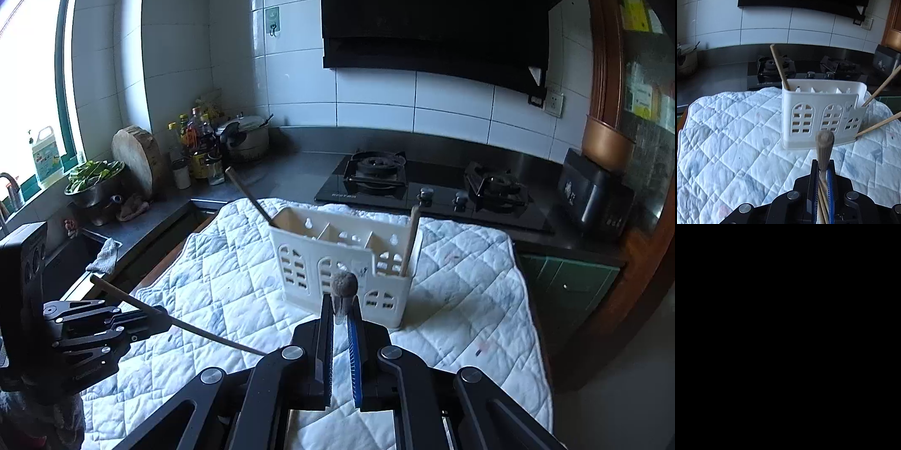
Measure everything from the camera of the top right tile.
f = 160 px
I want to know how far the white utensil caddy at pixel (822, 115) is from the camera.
Close to 12.2 inches.
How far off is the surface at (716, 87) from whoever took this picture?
26.8 inches from the camera.
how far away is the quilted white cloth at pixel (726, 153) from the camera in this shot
13.2 inches, roughly.
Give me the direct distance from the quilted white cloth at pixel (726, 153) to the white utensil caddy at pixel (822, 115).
9.2 inches or so.
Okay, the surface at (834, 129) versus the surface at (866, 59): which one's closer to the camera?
It's the surface at (834, 129).
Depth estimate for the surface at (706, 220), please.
The camera is 7.8 inches from the surface at (706, 220).
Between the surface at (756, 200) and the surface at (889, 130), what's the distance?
It comes to 17.2 inches.
